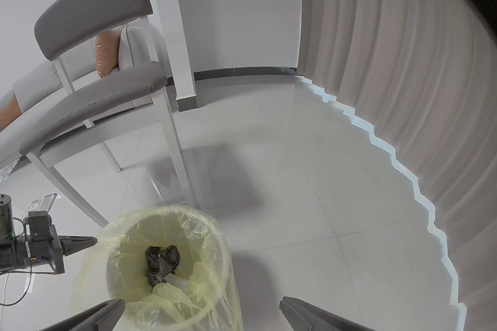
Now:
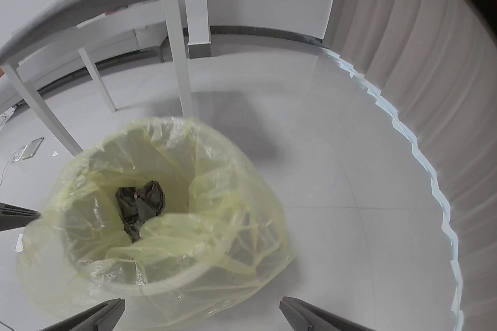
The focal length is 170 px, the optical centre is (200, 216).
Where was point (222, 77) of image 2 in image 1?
[210, 130]
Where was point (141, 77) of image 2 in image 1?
[139, 134]
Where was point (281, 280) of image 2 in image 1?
[273, 309]
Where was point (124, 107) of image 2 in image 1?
[128, 166]
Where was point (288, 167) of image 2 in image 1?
[272, 212]
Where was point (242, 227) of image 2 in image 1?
[226, 288]
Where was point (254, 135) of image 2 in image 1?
[241, 186]
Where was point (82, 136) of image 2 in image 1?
[94, 196]
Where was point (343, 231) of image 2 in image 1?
[324, 260]
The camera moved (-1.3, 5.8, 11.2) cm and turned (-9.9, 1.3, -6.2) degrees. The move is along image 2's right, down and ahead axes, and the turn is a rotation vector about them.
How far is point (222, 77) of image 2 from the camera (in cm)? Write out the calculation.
Same point in image 1: (210, 130)
Lens distortion: too large to triangulate
Depth by eye ≈ 67.9 cm
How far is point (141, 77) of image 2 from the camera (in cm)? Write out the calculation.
Same point in image 1: (139, 134)
Lens distortion: too large to triangulate
Depth by eye ≈ 76.1 cm
